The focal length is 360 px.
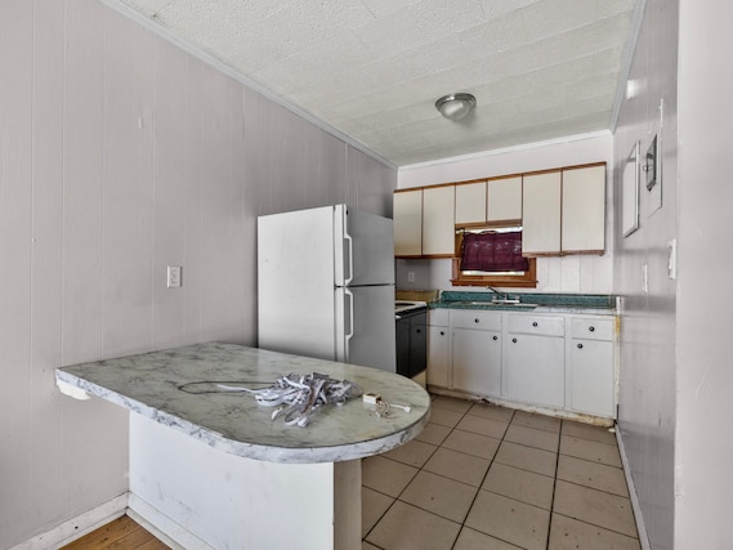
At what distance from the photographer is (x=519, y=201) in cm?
353

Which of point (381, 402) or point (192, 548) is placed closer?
point (381, 402)

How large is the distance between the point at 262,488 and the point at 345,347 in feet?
3.20

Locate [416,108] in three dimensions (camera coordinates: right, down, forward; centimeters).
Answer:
(40, -135, 297)

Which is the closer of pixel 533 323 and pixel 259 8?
pixel 259 8

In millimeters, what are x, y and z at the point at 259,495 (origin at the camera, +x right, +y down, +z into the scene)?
(-391, 802, 1306)

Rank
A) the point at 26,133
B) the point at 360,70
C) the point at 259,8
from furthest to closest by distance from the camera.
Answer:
the point at 360,70, the point at 259,8, the point at 26,133

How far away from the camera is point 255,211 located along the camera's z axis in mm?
2522

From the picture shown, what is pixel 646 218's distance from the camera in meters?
1.69

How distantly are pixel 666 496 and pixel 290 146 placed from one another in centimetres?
286

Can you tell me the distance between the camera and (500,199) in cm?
362

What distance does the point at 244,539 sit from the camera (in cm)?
137

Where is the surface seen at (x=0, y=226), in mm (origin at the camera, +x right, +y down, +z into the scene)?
(-1474, -197, 1400)

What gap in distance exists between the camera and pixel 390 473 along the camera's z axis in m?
2.26

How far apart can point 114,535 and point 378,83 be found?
302 centimetres

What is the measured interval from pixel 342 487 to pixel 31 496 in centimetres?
141

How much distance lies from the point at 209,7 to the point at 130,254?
1311mm

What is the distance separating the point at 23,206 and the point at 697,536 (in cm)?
258

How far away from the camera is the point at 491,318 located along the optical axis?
3.44 meters

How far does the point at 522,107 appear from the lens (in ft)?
9.75

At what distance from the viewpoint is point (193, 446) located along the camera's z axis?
1.53m

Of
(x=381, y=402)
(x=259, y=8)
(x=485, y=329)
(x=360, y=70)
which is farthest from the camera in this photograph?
(x=485, y=329)

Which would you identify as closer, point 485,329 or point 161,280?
point 161,280
